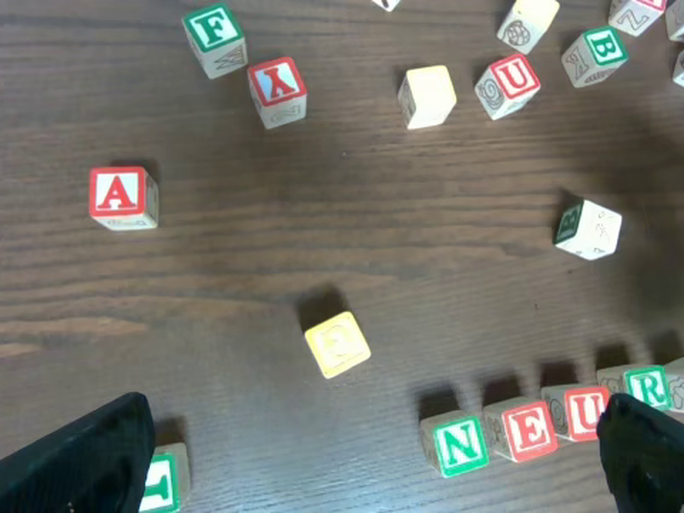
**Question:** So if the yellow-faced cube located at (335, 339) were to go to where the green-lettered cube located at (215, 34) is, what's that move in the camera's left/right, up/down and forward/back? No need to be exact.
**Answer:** 80 millimeters to the left, 191 millimeters up, 27 millimeters forward

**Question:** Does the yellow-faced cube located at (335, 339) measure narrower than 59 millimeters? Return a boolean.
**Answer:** True

